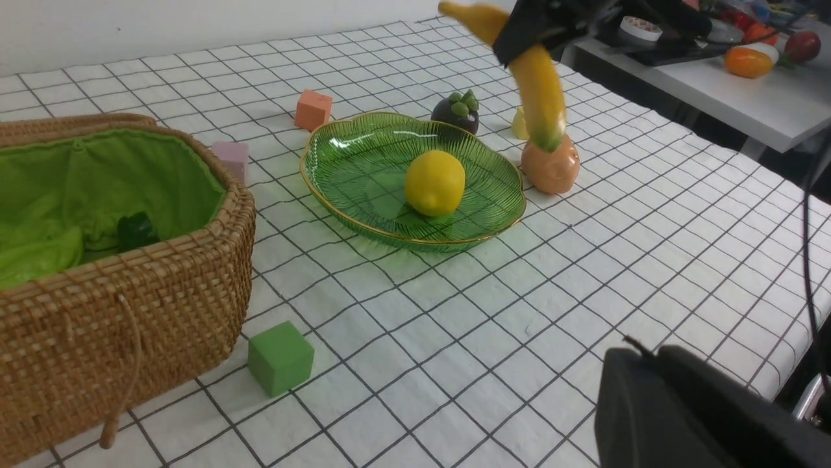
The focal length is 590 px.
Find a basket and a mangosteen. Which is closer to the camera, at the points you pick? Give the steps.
Basket: at (119, 327), depth: about 35.6 cm
Mangosteen: at (454, 111), depth: about 76.5 cm
Depths: 35.6 < 76.5
Closer to the camera: basket
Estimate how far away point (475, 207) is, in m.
0.678
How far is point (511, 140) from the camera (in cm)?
85.9
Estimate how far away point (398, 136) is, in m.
0.736
